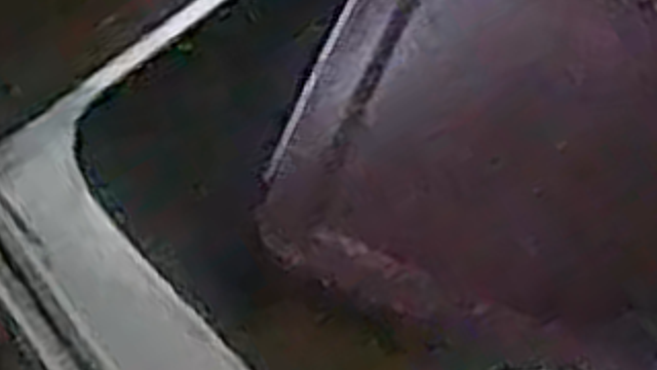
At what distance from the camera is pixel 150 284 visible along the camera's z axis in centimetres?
51.4

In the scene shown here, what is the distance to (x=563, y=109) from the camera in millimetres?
572

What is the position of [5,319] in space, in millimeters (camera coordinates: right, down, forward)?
(-82, 34, 411)

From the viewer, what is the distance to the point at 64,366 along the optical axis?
41.2 centimetres

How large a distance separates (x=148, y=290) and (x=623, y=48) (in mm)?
195

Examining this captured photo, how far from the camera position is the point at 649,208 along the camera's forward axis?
563mm

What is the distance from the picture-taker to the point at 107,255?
0.518 m

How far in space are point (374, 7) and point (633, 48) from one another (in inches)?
3.71

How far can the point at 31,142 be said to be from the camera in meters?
0.530

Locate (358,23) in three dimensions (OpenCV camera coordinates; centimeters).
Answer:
(1.1, -5.7, 57.2)

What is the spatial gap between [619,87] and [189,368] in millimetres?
187

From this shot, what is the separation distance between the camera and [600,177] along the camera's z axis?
0.564m

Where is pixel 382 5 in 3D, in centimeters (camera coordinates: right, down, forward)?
(1.9, -6.4, 57.4)

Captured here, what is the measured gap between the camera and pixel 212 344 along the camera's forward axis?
1.664 ft

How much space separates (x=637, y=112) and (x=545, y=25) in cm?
4.4

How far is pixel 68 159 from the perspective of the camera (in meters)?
0.528
